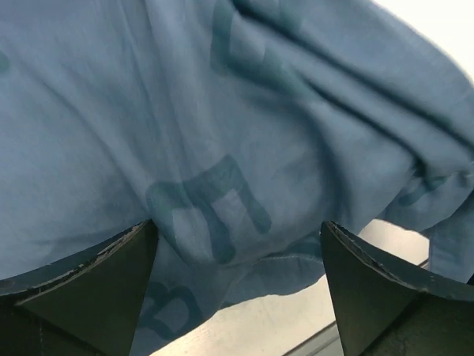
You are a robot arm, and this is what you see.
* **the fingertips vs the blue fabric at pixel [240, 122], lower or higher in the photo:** Lower.
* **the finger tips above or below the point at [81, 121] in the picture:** Below.
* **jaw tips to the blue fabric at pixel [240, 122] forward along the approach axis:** 0.04 m.
